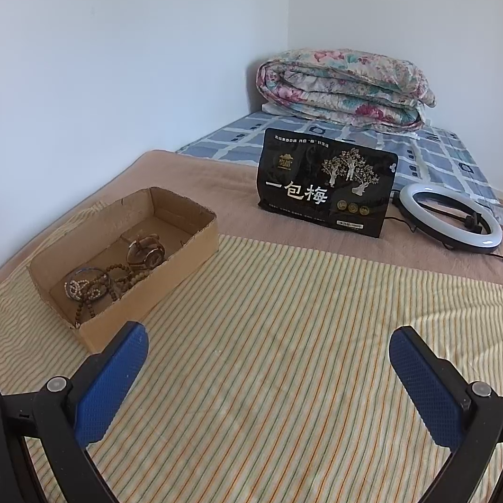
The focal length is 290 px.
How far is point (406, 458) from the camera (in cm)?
20.1
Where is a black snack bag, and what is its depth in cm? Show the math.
Location: (326, 197)
Opposite edges: (258, 166), (390, 196)
Size in pixels = √((390 - 258)² + (196 - 166)²) = 135 px
True size ≈ 23.5 cm
Distance from the camera = focal length × true size / size in pixels = 290 × 23.5 / 135 = 50.5 cm
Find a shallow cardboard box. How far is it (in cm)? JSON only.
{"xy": [150, 303], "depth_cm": 34.4}
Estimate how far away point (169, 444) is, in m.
0.218
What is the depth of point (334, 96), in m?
1.080
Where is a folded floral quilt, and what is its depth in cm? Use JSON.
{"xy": [347, 88], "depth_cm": 103.7}
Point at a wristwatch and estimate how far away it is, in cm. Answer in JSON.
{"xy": [146, 254], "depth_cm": 42.3}
